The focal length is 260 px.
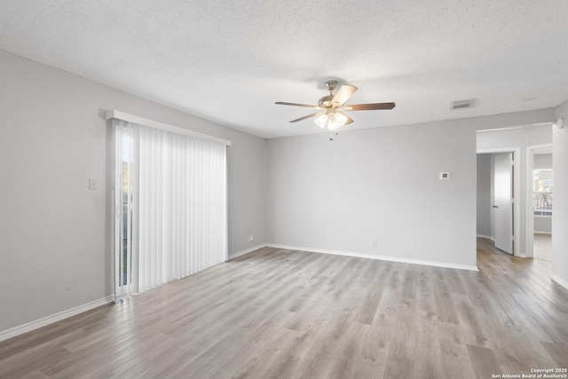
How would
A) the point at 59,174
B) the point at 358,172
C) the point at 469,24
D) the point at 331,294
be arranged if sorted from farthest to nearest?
1. the point at 358,172
2. the point at 331,294
3. the point at 59,174
4. the point at 469,24

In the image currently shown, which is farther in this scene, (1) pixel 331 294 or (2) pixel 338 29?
(1) pixel 331 294

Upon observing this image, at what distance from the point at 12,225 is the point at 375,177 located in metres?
5.12

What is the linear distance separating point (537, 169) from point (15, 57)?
1118cm

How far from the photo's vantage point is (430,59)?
7.92 feet

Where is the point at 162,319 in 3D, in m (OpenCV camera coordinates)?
(-1.26, 1.34, 2.66)

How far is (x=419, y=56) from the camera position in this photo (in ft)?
7.74

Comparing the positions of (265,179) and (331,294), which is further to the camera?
(265,179)

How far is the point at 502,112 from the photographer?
407cm

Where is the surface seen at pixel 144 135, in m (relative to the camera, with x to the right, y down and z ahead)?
(-1.88, -0.73, 3.45)

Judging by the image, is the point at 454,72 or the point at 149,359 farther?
the point at 454,72

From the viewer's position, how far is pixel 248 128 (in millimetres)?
5121

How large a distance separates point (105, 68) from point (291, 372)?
329 centimetres

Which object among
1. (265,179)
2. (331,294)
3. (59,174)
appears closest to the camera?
(59,174)

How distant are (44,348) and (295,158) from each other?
479 cm

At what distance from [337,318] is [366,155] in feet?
11.1

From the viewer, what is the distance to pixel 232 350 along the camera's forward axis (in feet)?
7.03

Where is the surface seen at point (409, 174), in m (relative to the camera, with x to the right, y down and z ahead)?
(2.35, -0.28, 4.79)

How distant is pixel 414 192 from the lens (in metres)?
4.75

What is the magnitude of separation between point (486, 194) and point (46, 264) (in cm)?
901

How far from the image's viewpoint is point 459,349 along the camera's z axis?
214 centimetres

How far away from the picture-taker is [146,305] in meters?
2.97

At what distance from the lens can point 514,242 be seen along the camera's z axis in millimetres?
5125
